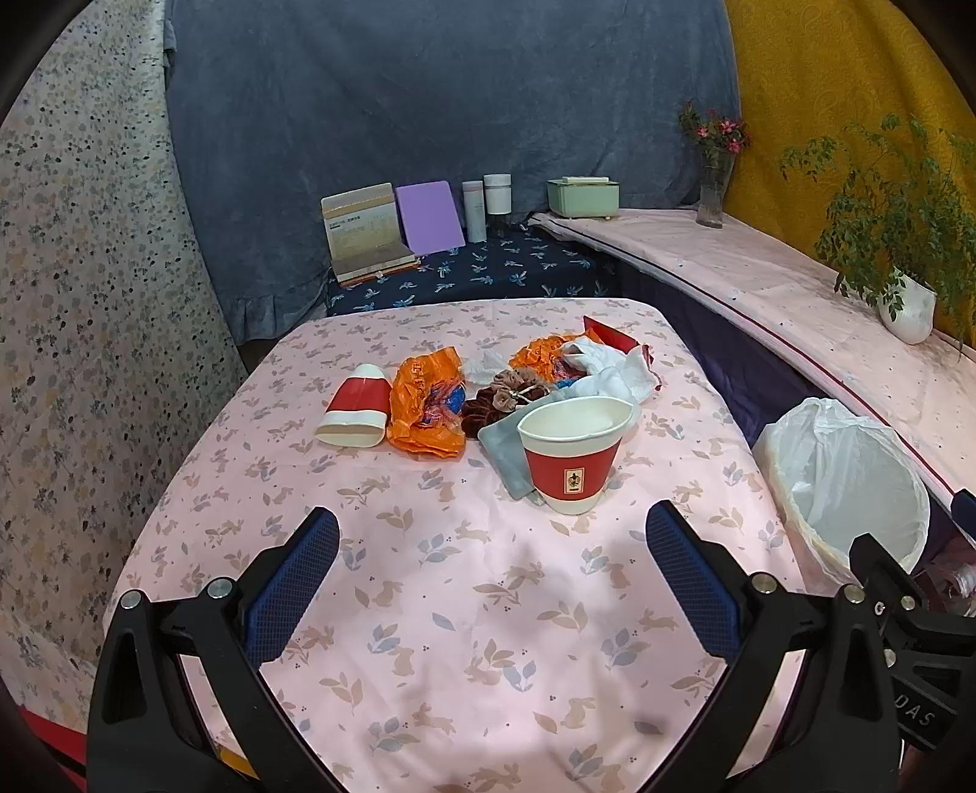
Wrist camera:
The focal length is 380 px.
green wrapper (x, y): green wrapper not visible
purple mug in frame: no
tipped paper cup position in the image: x=357, y=408
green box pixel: x=583, y=196
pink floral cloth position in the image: x=458, y=610
